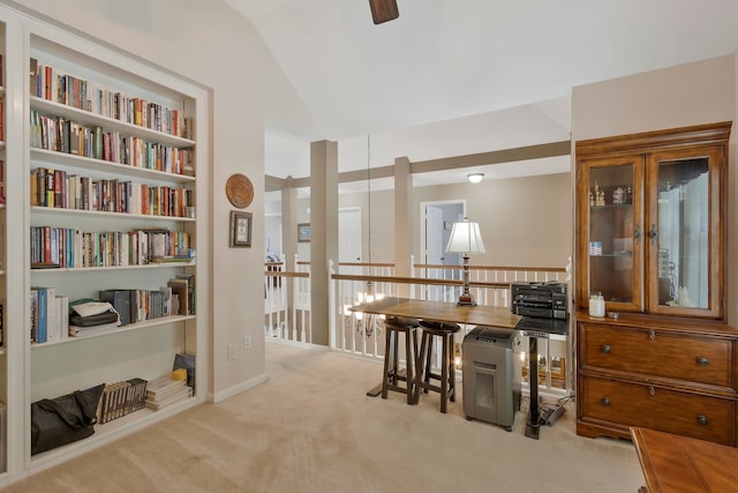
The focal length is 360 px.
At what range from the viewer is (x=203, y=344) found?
2.85 meters

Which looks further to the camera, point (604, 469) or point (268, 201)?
point (268, 201)

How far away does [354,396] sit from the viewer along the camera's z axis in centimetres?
299

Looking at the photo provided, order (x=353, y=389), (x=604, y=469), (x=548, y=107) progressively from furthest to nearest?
(x=548, y=107), (x=353, y=389), (x=604, y=469)

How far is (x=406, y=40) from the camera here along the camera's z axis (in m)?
2.99

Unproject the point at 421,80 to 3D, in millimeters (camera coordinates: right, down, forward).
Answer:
(468, -1480, 3252)

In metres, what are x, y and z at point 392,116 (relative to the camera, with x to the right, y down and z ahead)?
(0.24, -1.32, 3.71)

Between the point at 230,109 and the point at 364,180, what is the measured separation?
4159mm

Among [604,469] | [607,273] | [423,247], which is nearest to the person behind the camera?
[604,469]

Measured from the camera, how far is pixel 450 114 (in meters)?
3.53

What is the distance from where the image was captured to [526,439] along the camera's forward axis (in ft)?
7.67

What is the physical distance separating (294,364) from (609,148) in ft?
10.9

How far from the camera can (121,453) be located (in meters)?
2.16

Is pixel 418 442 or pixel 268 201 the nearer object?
pixel 418 442

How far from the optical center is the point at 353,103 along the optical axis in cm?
367

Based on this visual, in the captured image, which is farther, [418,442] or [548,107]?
[548,107]

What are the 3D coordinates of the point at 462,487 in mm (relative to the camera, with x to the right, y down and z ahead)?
(481, 1233, 1867)

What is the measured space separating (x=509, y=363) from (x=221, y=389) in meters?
2.19

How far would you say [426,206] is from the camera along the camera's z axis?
777cm

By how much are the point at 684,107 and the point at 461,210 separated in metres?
5.75

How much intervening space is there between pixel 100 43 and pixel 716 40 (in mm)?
3760

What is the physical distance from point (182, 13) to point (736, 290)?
4.06 metres

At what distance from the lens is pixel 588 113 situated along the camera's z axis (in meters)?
2.72
